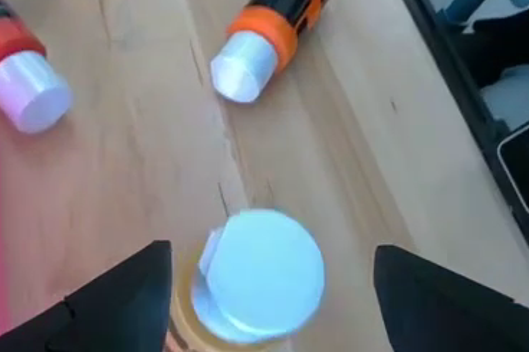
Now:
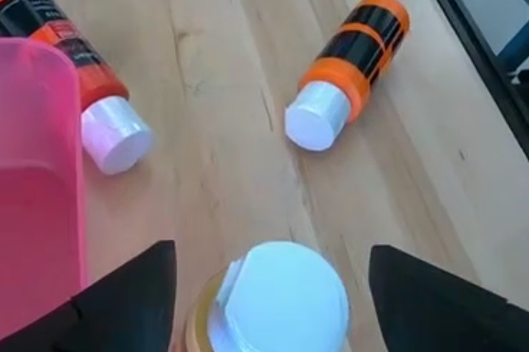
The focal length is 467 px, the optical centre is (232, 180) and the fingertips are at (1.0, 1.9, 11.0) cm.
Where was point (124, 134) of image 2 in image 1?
[39, 91]
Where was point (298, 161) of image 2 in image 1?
[226, 114]
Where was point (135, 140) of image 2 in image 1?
[53, 97]
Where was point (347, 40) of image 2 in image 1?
out of view
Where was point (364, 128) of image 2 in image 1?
[296, 78]
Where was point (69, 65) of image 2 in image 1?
out of view
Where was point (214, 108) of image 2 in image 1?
[141, 62]
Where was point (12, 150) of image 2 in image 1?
out of view
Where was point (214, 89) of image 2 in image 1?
[141, 42]
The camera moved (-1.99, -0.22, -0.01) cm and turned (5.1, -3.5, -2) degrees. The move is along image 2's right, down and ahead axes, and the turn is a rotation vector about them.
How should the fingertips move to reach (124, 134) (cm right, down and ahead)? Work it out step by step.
Same point in image 1: (39, 91)
Lens distortion: small
Corrected for the turn = (39, 91) rotated by (-5.1, 3.5, 2) degrees = (76, 129)
Parallax in x = 76 - 124 = -48 px
Pixels from centre = 76 - 232 = -156 px
Depth = (focal length · move right - pixels from centre · move ahead) / parallax = (467 · (-1.99) - (-156) · (-0.01)) / (-48) = (-929.33 - 1.56) / (-48) = -930.89 / (-48) = 19.4 cm
Right of the camera = (x - centre x) · depth / focal length = (124 - 232) · 19.4 / 467 = -4.5 cm
Down from the camera = (y - centre y) · depth / focal length = (134 - 180) · 19.4 / 467 = -1.9 cm
From the fingertips = (right, down, depth) - fingertips = (-4.5, -1.9, 19.4) - (1.0, 1.9, 11.0) = (-5.5, -3.8, 8.4) cm
Between the fingers? no
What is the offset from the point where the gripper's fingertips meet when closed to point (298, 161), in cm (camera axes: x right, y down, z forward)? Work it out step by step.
Same point in image 1: (226, 114)
Lens distortion: small
Corrected for the turn = (226, 114) rotated by (-5.1, 3.5, 2) degrees = (256, 156)
Parallax in x = 256 - 298 = -42 px
Pixels from centre = 256 - 232 = 24 px
Depth = (focal length · move right - pixels from centre · move ahead) / parallax = (467 · (-1.99) - 24 · (-0.01)) / (-42) = (-929.33 - (-0.24)) / (-42) = -929.09 / (-42) = 22.1 cm
Right of the camera = (x - centre x) · depth / focal length = (298 - 232) · 22.1 / 467 = 3.1 cm
Down from the camera = (y - centre y) · depth / focal length = (161 - 180) · 22.1 / 467 = -0.9 cm
From the fingertips = (right, down, depth) - fingertips = (3.1, -0.9, 22.1) - (1.0, 1.9, 11.0) = (2.1, -2.8, 11.1) cm
Between the fingers? no
